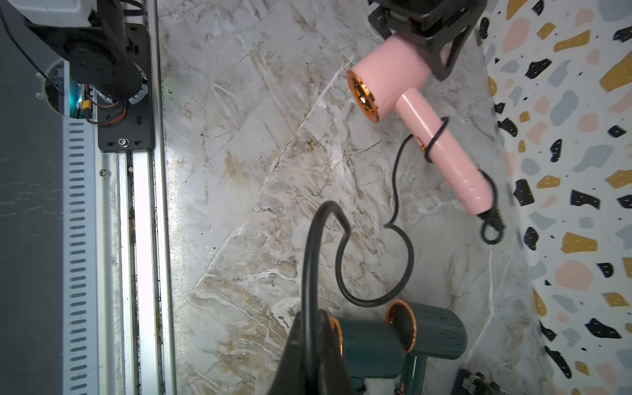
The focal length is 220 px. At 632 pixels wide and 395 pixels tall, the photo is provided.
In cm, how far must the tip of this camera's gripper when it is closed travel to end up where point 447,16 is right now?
27.5

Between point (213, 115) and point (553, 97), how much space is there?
66.8 cm

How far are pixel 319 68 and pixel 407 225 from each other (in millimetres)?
339

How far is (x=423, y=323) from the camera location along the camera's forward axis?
13.76 inches

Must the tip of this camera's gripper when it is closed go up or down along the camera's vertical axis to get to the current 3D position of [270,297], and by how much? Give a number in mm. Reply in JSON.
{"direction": "down", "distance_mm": 105}

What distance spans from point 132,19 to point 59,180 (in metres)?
0.267

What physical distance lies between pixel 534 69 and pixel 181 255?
77.1cm

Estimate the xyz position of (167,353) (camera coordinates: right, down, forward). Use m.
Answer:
(-0.210, 0.213, 0.322)

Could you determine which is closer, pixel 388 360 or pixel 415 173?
pixel 388 360

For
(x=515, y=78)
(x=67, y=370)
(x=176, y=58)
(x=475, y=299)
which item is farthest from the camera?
(x=515, y=78)

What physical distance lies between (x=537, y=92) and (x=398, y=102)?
0.435 m

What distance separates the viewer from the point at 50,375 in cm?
28.9

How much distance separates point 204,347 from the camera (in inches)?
13.14

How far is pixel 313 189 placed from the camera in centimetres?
40.5

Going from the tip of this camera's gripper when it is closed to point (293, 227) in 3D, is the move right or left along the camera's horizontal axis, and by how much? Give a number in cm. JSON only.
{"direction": "left", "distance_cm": 3.3}

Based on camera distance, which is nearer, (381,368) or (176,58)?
(381,368)

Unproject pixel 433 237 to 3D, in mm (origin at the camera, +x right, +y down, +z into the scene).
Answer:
(249, 78, 450)

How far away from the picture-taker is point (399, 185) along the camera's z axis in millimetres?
447

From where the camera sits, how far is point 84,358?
0.299 metres

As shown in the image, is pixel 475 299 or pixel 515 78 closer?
pixel 475 299

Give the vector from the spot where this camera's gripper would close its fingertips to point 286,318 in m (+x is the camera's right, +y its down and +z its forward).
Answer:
(-0.042, 0.138, 0.271)

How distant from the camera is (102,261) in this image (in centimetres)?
31.7

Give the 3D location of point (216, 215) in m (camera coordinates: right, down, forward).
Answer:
(-0.155, 0.030, 0.362)

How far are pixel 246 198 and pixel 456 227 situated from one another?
1.408 feet

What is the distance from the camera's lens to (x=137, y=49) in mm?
358

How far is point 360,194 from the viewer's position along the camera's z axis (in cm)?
42.5

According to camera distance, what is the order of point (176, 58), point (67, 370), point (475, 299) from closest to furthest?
1. point (67, 370)
2. point (176, 58)
3. point (475, 299)
